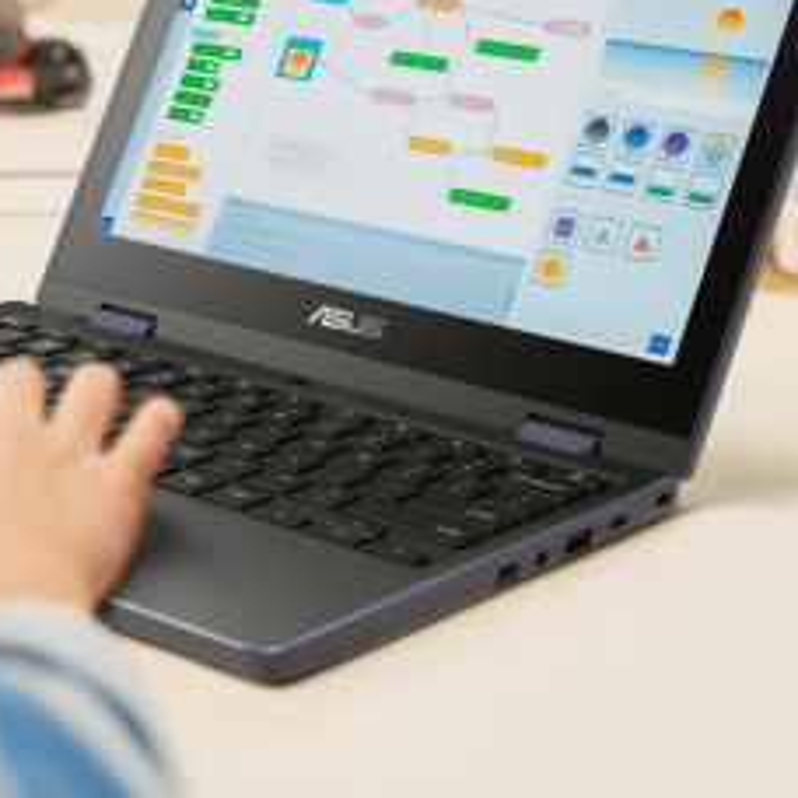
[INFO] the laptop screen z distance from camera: 0.95 metres
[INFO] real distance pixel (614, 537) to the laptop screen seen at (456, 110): 0.19 metres
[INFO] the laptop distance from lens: 0.94 metres
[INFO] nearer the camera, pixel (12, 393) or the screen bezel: pixel (12, 393)
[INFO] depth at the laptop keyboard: 0.86 metres
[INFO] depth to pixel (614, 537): 0.83 metres
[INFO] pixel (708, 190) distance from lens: 0.88 metres
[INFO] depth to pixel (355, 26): 0.98 metres
